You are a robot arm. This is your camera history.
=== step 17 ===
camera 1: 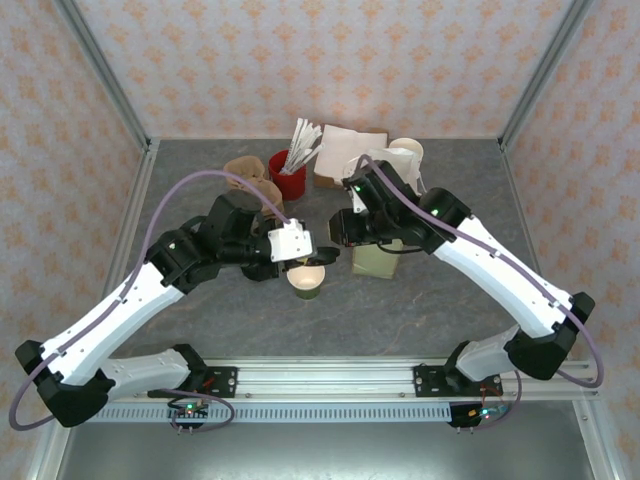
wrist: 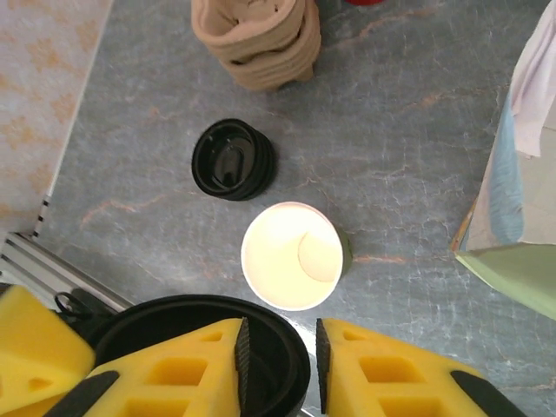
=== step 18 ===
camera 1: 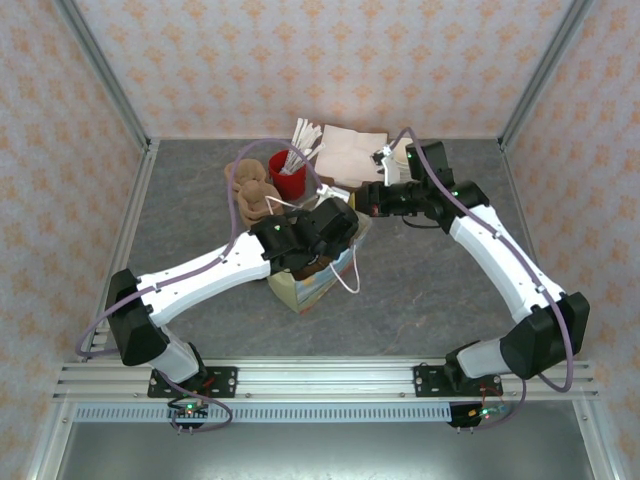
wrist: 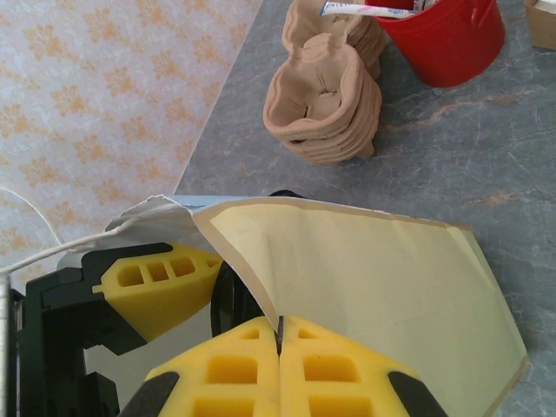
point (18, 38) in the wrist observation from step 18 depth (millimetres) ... 532
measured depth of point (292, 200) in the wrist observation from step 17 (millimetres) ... 401
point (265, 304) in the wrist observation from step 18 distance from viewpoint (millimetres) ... 91
